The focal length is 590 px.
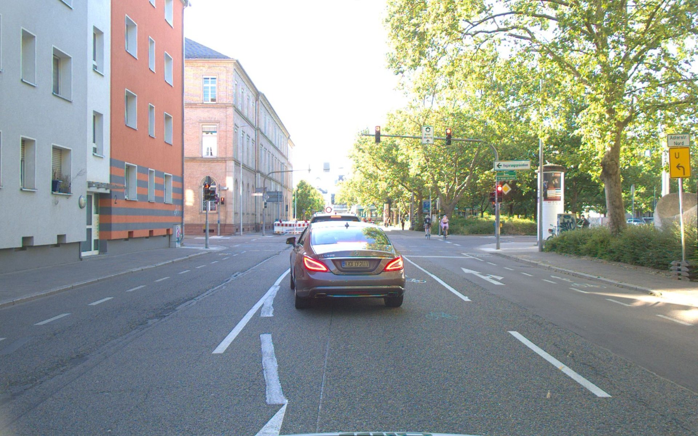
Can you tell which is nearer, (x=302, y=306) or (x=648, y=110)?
(x=302, y=306)

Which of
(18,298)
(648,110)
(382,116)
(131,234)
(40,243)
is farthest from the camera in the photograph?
(382,116)

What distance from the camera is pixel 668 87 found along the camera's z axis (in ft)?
67.9

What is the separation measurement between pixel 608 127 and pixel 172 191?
65.6ft

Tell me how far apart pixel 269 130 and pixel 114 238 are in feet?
161

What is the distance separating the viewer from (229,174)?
1875 inches

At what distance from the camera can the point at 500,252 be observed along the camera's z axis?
1028 inches

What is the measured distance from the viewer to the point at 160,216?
27.0 metres

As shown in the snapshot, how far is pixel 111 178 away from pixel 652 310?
18.2 meters

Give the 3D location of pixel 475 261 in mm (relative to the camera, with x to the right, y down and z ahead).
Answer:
(4478, 1665, 21723)

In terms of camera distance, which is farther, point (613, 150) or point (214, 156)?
point (214, 156)

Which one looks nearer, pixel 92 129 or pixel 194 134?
pixel 92 129

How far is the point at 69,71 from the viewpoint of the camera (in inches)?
717

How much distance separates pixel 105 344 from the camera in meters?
7.41

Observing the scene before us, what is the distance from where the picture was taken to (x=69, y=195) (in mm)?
17938

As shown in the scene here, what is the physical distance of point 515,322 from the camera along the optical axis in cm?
887

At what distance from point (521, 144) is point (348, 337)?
45.3 m

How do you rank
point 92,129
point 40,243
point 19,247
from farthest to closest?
point 92,129 → point 40,243 → point 19,247

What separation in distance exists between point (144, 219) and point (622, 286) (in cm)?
1865

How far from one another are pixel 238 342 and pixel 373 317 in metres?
2.39

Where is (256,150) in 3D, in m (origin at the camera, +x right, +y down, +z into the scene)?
(-10.05, -6.18, 59.77)

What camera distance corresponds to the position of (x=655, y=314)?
387 inches

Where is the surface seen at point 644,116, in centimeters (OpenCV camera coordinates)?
(1010, -325, 2046)
